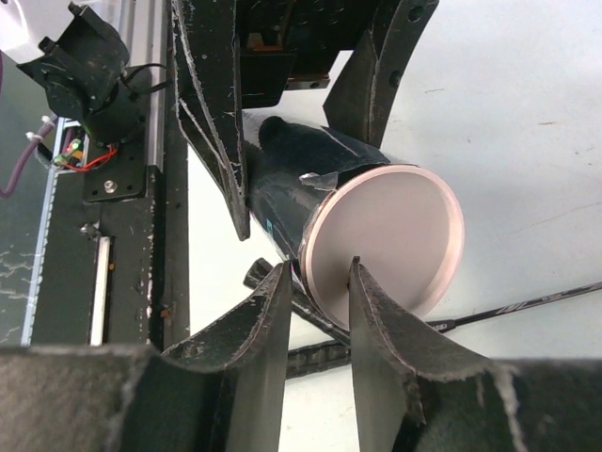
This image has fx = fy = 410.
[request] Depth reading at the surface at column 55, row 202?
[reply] Around 47.8 cm.
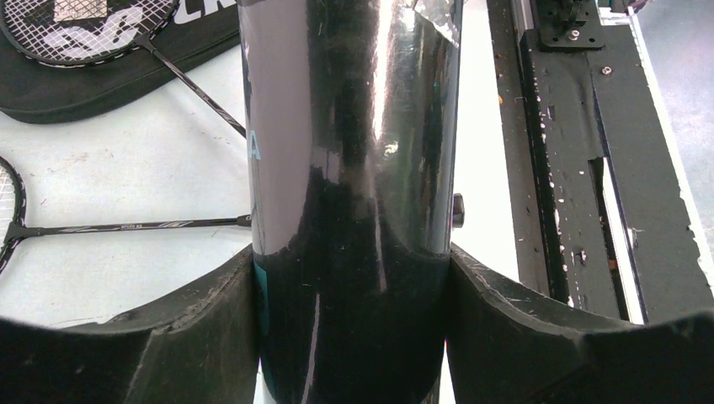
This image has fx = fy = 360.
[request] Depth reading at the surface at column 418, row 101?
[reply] Around 8.8 cm.
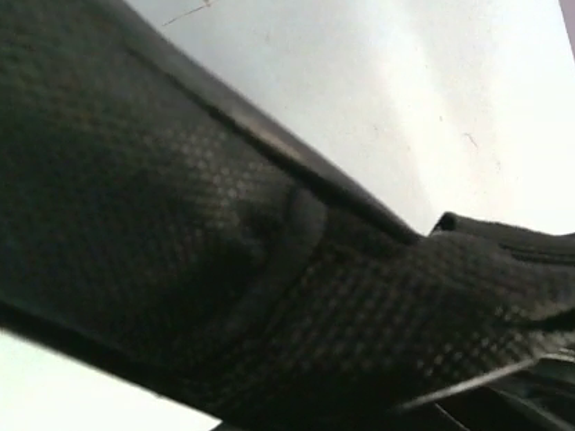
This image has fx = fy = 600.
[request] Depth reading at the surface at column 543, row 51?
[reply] Around 51.0 cm.
